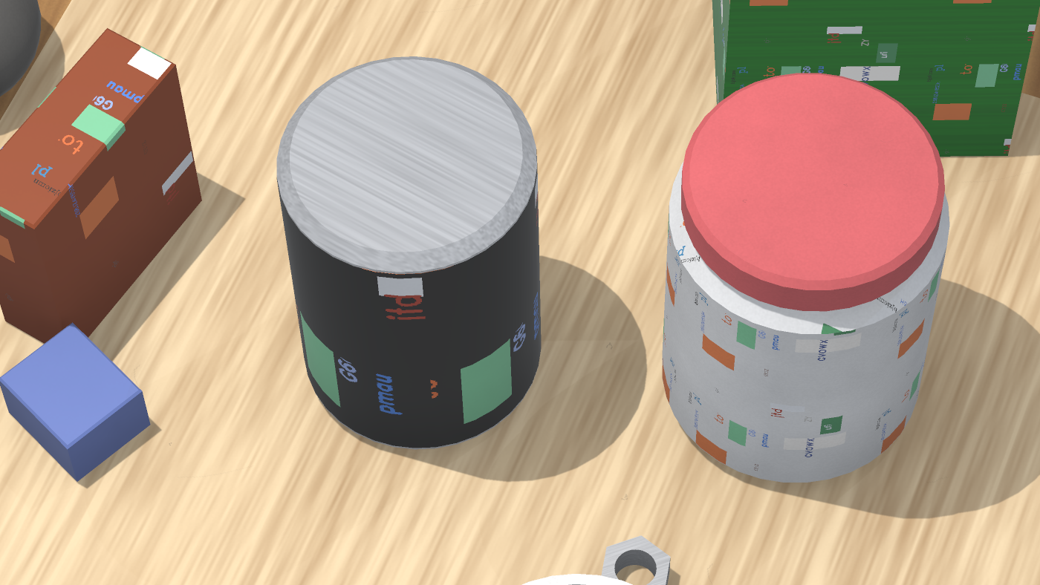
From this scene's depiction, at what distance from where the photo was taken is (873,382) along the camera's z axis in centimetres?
87.3

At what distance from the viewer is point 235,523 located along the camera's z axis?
3.009ft

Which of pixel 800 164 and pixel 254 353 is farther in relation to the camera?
pixel 254 353

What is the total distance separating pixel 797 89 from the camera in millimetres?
860

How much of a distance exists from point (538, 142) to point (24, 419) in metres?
0.191

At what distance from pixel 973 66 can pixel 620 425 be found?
0.157 meters

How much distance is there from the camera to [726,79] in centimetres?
94.6

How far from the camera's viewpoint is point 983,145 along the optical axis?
0.977 m

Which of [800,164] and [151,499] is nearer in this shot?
[800,164]

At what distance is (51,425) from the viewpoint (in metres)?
0.911

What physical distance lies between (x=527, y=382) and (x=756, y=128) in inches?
4.93

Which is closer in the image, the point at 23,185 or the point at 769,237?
the point at 769,237

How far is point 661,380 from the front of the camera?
94.1cm

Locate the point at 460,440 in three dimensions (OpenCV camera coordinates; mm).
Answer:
(-18, 45, 924)

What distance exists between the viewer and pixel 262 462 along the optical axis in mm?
928

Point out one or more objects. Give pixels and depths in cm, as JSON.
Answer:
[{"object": "jar", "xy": [802, 276], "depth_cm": 82.7}, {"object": "can", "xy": [414, 249], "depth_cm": 83.7}]

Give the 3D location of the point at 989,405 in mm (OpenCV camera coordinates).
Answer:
(145, 35, 934)

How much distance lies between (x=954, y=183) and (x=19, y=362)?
0.996ft
